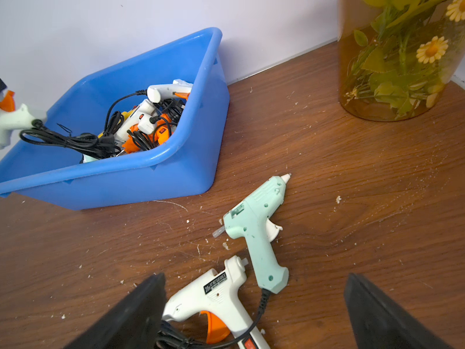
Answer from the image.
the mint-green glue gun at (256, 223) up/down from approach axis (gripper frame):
down 0.072 m
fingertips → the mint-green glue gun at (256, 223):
0.152 m
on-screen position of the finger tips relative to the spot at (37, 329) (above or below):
above
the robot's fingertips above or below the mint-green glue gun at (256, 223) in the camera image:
below
